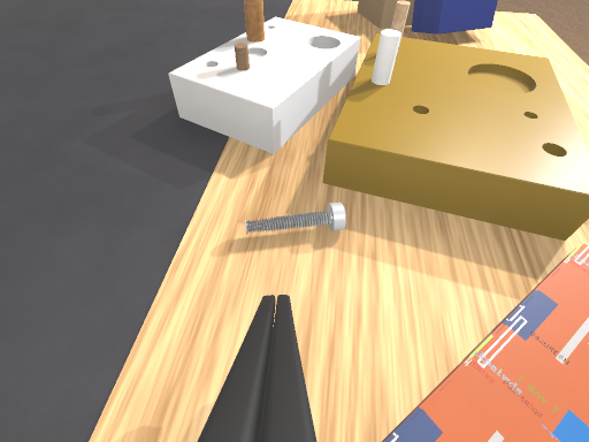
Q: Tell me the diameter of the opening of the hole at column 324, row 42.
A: roughly 3 centimetres
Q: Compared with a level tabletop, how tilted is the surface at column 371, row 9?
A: roughly 90 deg
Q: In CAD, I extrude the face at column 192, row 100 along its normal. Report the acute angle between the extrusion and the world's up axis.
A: roughly 90 deg
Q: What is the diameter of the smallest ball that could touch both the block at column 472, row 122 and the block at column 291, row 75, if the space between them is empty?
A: roughly 1 centimetre
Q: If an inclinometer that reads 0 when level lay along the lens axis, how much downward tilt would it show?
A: roughly 49 deg
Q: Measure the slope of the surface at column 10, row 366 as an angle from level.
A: roughly 0 deg
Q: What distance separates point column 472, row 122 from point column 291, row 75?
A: roughly 12 centimetres
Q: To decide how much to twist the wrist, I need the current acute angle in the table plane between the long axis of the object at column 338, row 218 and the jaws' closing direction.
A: roughly 9 deg
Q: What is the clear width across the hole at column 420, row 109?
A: roughly 1 centimetre
